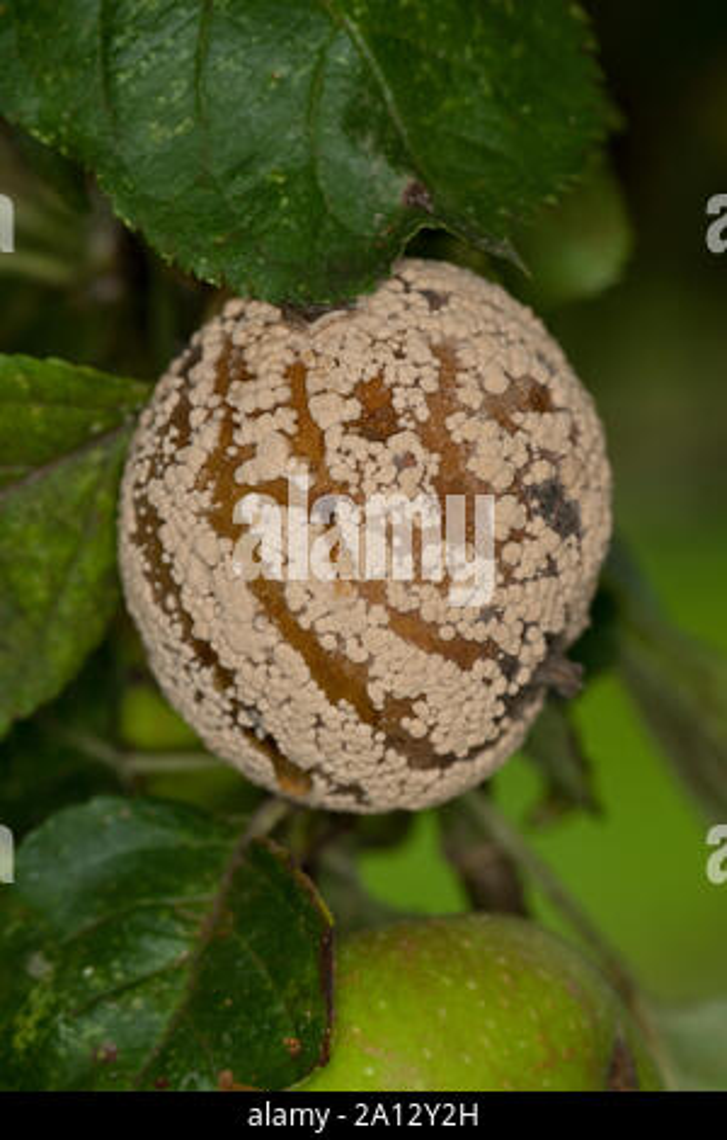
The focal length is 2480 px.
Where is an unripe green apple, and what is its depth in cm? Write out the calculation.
Position in the image: (476, 1012)
Edges: (335, 1000), (633, 1029)
Apparent span = √((633 − 335)² + (1029 − 1000)²) = 299 px
Actual span ≈ 4.3 cm
Distance from the camera = focal length × actual span ÷ apparent span = 2480 × 4.3 ÷ 299 = 35.7 cm
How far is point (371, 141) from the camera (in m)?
0.325
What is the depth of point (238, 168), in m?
0.324
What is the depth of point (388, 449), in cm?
32.1
